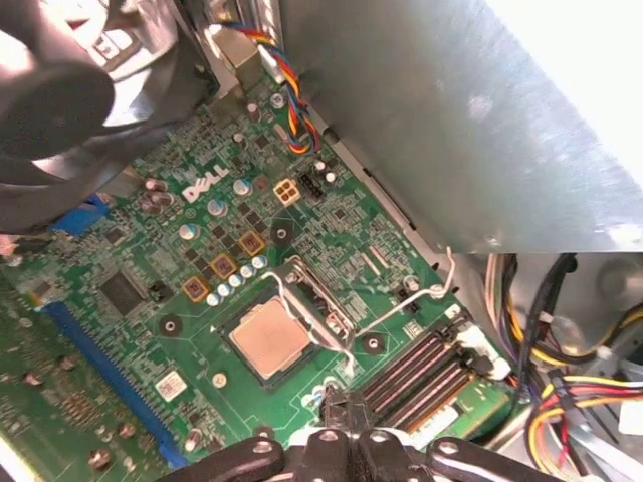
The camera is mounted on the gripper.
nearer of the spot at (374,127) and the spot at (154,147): The spot at (374,127).
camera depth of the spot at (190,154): 21.1 cm.
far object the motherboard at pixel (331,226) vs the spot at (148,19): The motherboard at pixel (331,226).
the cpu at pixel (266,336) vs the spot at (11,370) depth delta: 5.1 cm.
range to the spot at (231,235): 21.1 cm.
